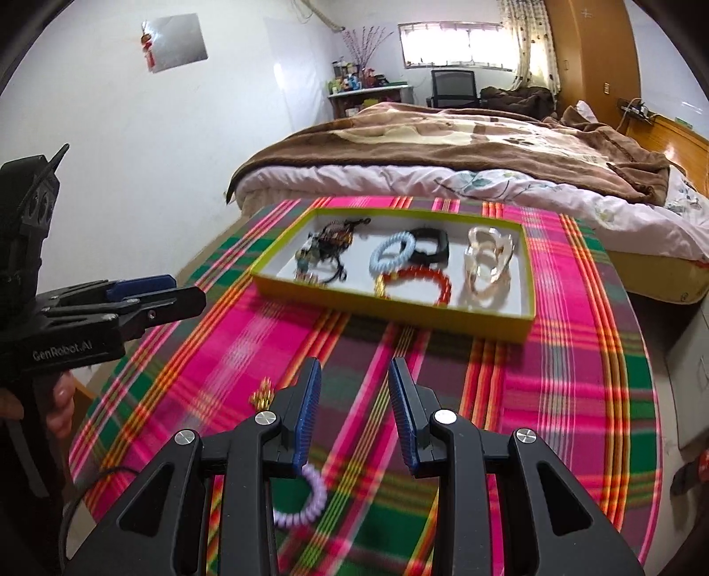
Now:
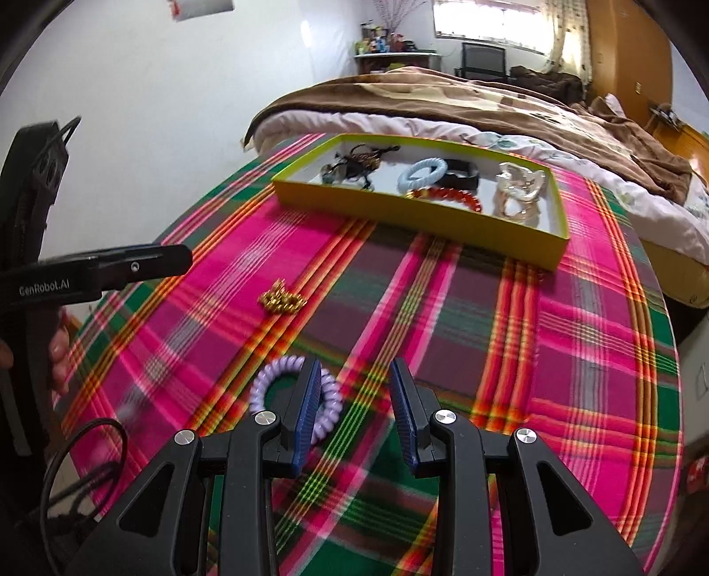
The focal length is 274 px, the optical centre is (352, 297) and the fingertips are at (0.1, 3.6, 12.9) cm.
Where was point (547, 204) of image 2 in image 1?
[519, 263]
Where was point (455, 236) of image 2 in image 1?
[423, 324]
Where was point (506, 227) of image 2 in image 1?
[472, 316]
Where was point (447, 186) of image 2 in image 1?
[418, 263]
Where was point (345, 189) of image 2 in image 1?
[317, 288]
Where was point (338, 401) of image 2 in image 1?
[323, 491]
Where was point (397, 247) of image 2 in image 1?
[369, 341]
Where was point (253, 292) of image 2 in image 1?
[244, 391]
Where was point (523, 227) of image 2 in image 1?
[489, 315]
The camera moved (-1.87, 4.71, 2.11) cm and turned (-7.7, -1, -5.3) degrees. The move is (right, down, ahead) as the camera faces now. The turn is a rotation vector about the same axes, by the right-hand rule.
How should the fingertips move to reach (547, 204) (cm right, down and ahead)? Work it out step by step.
In image 1: (519, 263)
Lens distortion: too large to triangulate
Depth by eye ≈ 22.7 cm
Right of the camera ≈ 21.1 cm
Down from the camera ≈ -10.1 cm
Offset = (right, down, depth) − fingertips = (21.1, -10.1, 22.7) − (0.1, 3.6, 12.9) = (21.0, -13.7, 9.8) cm
Between the fingers? no
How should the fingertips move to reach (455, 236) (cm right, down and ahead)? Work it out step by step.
In image 1: (423, 324)
Lens distortion: too large to triangulate
Depth by eye ≈ 20.4 cm
Right of the camera ≈ 8.2 cm
Down from the camera ≈ -4.9 cm
Offset = (right, down, depth) − fingertips = (8.2, -4.9, 20.4) − (0.1, 3.6, 12.9) = (8.1, -8.5, 7.5) cm
Between the fingers? no
